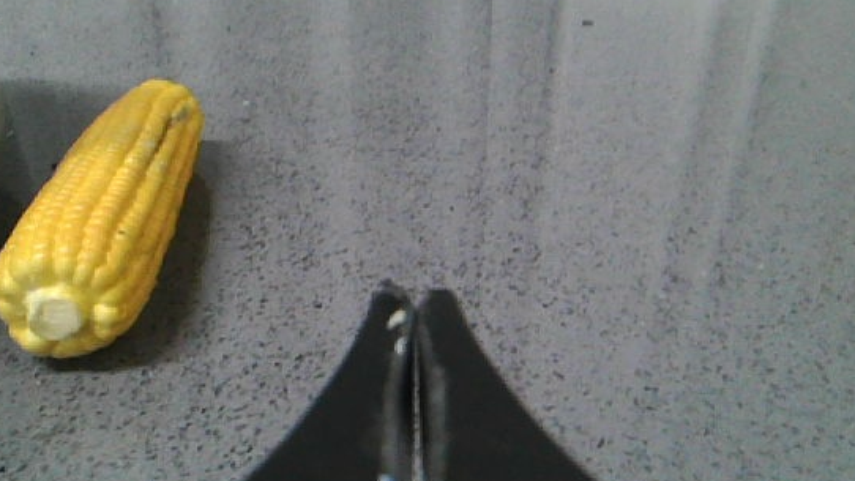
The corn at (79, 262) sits 0.237 m from the camera.
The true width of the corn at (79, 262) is 0.047 m.
